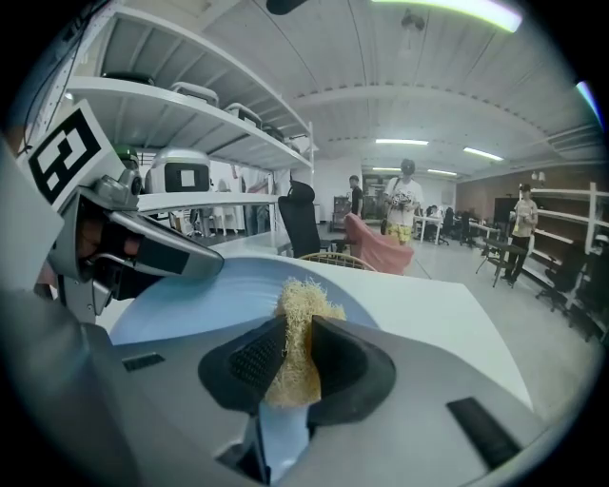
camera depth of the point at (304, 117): 2.33 m
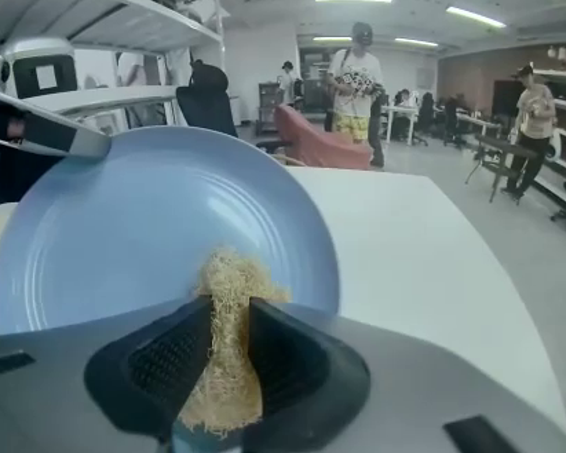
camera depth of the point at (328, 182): 0.41 m
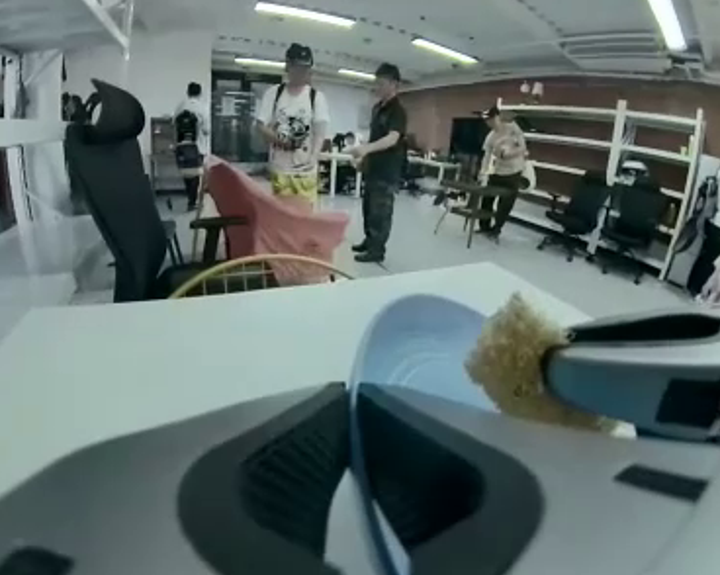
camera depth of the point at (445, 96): 4.82 m
